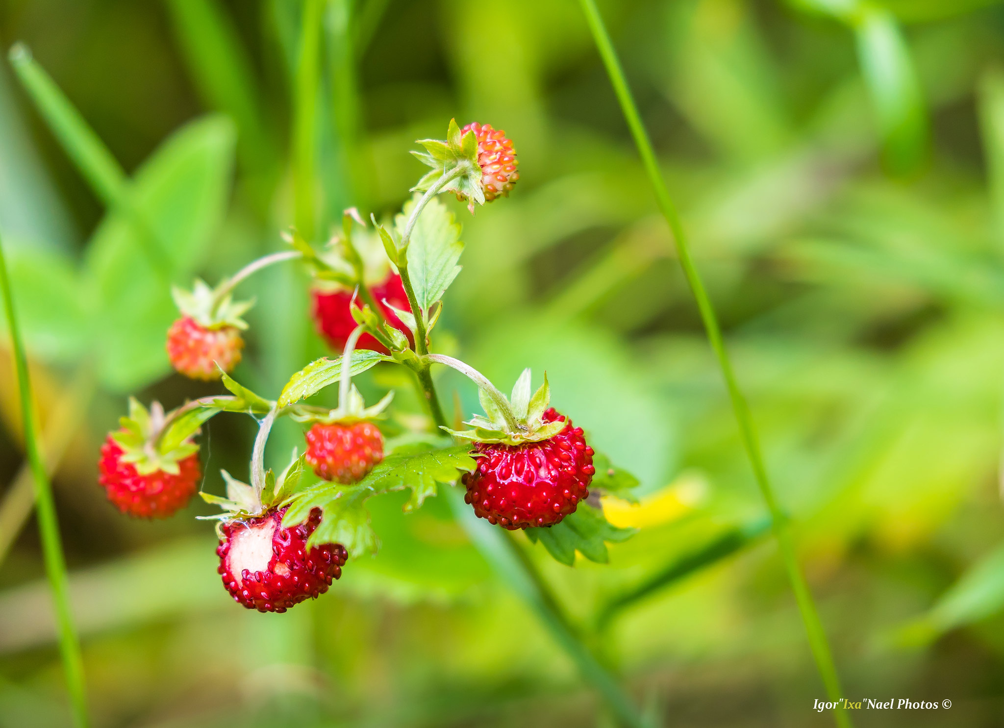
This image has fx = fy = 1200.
Q1. open gripper how much for the ripe red strawberry located at <275, 562>? A rough figure will do.
A1. Looks like 1 centimetre.

Q2. What is the depth value of the ripe red strawberry located at <275, 562>? A rough figure will do.
A2. About 11 centimetres.

